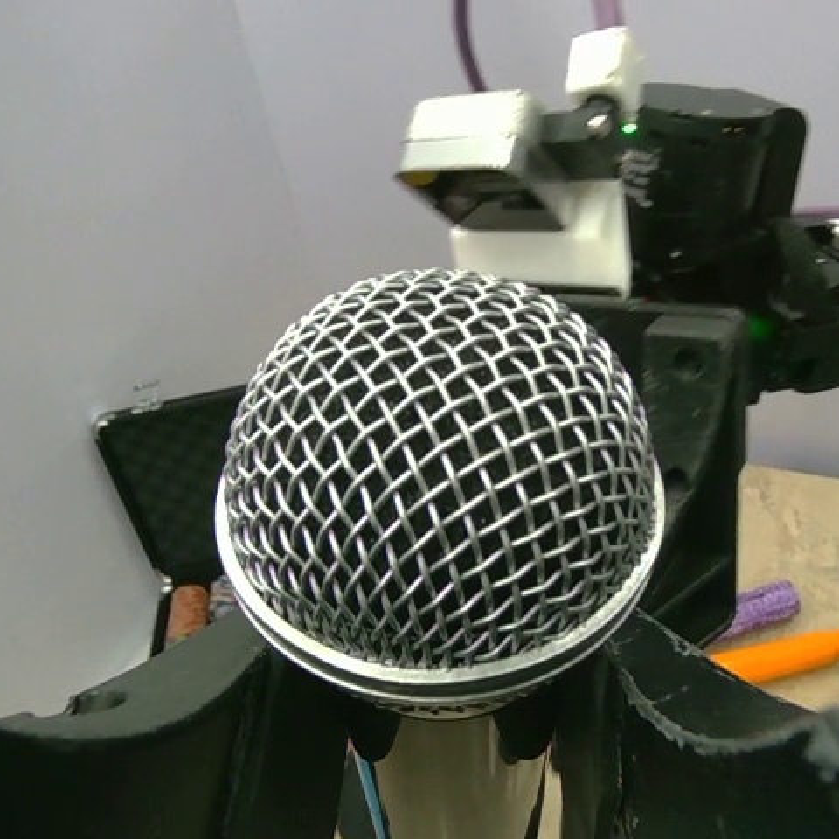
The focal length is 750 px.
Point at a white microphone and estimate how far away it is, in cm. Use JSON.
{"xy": [437, 506], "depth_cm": 7.2}
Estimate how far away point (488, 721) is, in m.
0.103
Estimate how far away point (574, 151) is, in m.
0.205
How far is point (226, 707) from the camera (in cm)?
7.0
